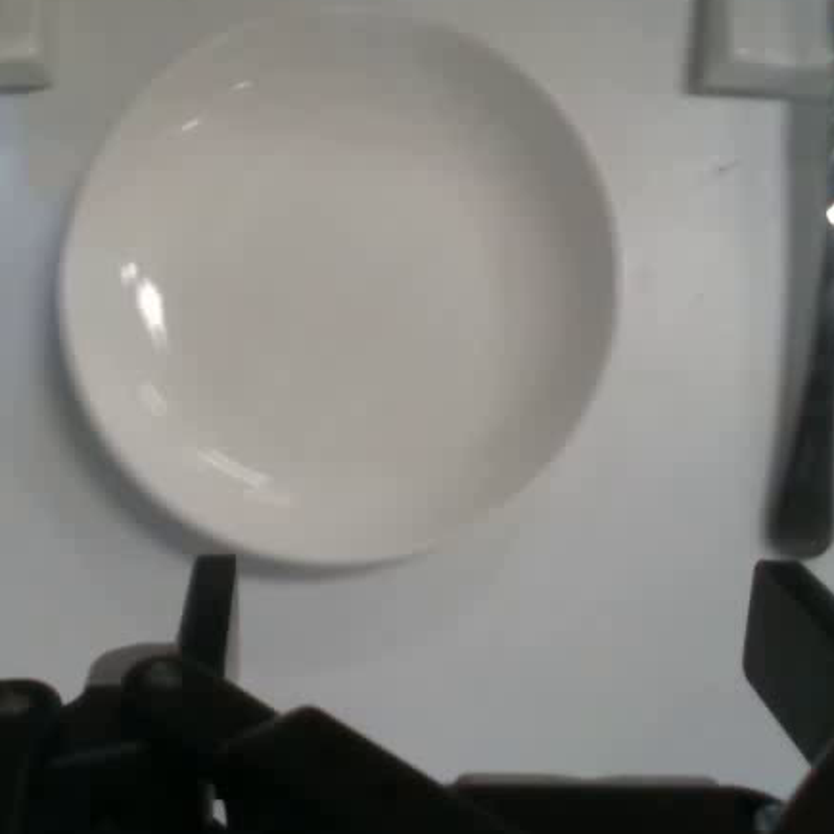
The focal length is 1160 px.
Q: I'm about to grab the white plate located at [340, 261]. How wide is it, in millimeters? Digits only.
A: 175
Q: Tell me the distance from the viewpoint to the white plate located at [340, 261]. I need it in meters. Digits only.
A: 0.391
